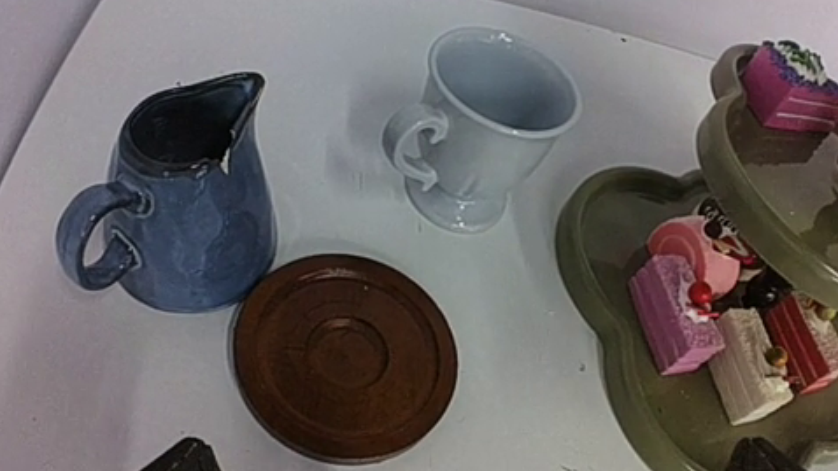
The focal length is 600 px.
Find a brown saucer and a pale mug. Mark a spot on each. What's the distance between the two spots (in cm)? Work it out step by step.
Brown saucer: at (344, 349), depth ≈ 27.8 cm
Pale mug: at (433, 149), depth ≈ 31.5 cm
Difference across the image ≈ 10.7 cm
Depth difference = 31.5 - 27.8 = 3.7 cm
Distance = sqrt(difference across the image^2 + depth difference^2) = sqrt(10.7^2 + 3.7^2) = 11.3 cm
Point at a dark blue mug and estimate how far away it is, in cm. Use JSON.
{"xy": [184, 202], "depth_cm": 22.8}
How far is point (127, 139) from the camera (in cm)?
22.0
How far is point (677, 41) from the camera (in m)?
0.637
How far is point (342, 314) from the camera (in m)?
0.288
